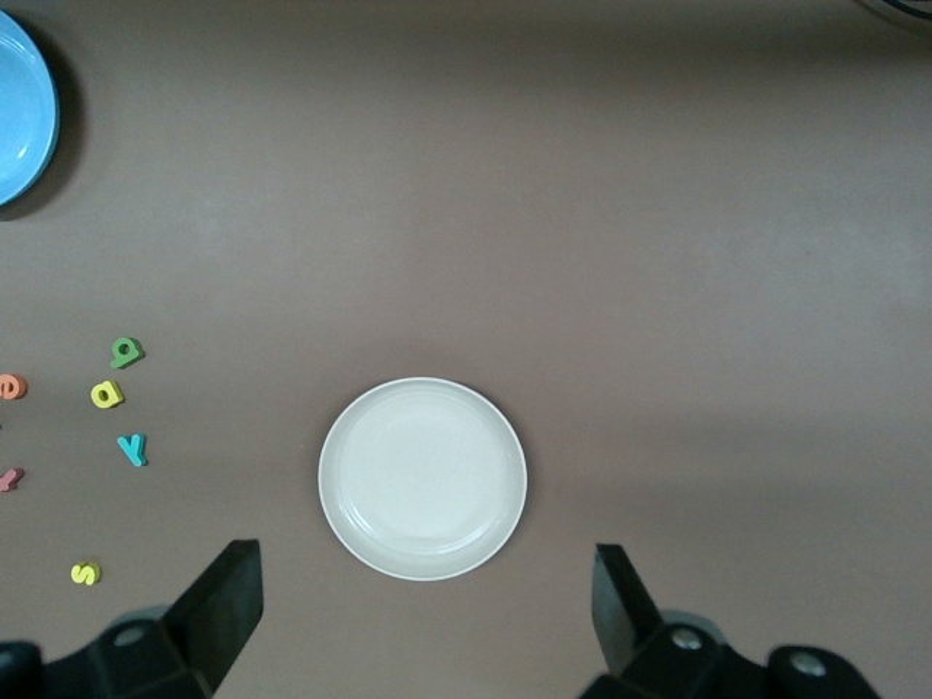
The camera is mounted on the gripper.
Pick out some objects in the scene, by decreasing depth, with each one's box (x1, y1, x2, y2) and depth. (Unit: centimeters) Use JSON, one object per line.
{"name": "yellow letter", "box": [90, 380, 124, 409], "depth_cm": 56.5}
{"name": "white plate", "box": [319, 377, 527, 581], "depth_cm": 55.2}

